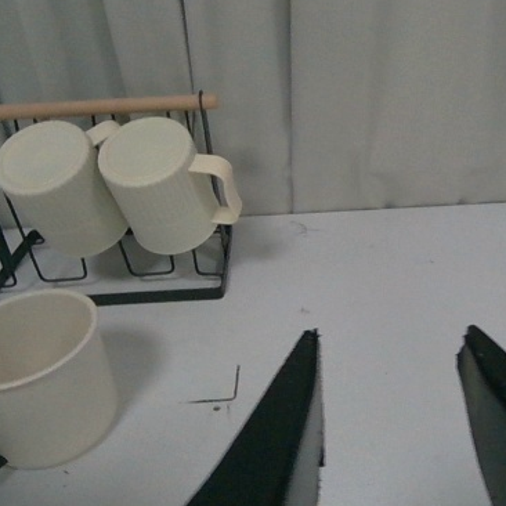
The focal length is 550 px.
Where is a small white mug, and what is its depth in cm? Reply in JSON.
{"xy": [46, 170], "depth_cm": 40.6}
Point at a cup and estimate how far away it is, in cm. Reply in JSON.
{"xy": [31, 391], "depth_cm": 31.6}
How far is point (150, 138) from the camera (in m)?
0.427
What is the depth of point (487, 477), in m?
0.089
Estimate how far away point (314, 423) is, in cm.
8.3
